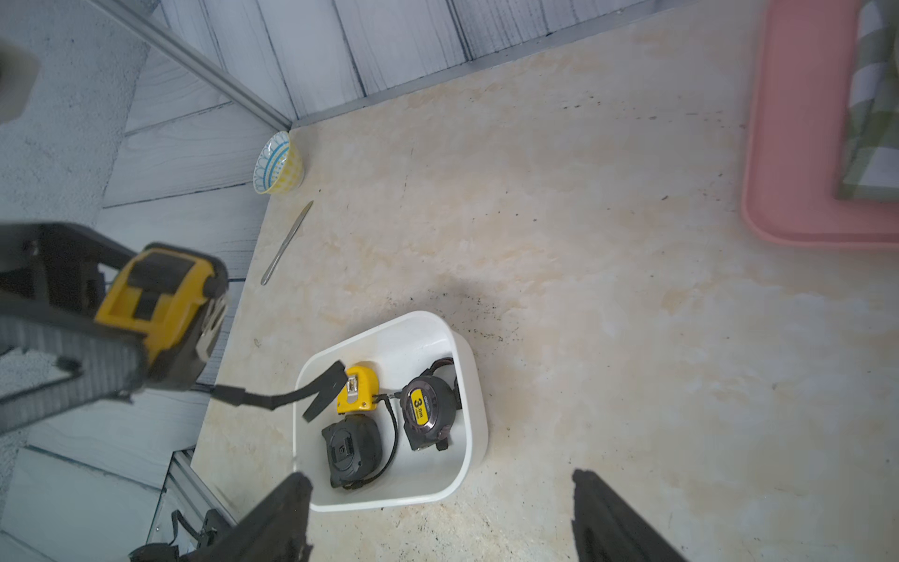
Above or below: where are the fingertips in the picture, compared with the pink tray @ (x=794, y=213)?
below
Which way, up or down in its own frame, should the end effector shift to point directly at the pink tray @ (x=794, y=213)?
up
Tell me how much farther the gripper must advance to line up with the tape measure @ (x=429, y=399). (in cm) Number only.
18.3
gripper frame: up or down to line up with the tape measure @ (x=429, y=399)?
down
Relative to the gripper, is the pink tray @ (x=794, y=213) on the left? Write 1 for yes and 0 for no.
0
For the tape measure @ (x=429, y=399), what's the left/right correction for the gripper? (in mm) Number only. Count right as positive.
-17
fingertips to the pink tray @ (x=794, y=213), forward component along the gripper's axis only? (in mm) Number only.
172
